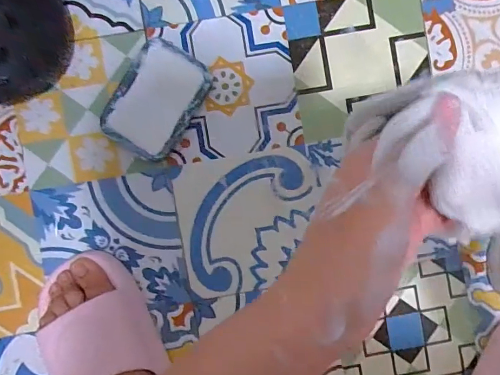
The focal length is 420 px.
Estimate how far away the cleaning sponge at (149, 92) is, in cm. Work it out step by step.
Endpoints: (186, 53), (127, 148)
Real size ≈ 12.0 cm
Size in pixels = √((186 - 127)² + (148 - 53)²) = 112 px
Depth = focal length × real size / size in pixels = 420 × 12.0 / 112 = 45.0 cm
